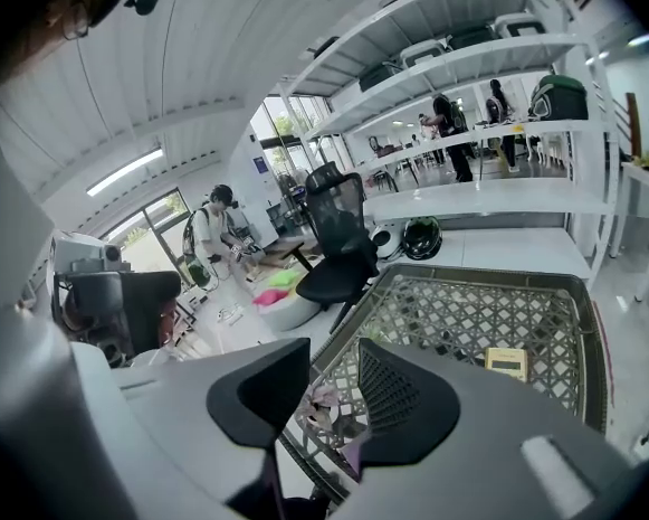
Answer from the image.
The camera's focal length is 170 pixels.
Which has more distance from the camera: the spot at pixel (401,236) or the spot at pixel (342,109)? Tell me briefly. The more distant is the spot at pixel (401,236).
Checking: how far is the spot at pixel (401,236) from the spot at pixel (487,243)? In millimeters, please. Tell me briefly. Around 752 mm, point to point.
What's the range from the camera to the spot at pixel (438,313)? In millimeters, please. Tell me briefly. Somewhere near 370 mm.
camera to the spot at pixel (467,303) distance pls
In millimeters, please. Tell me briefly. The camera is 343 mm from the spot at pixel (467,303).
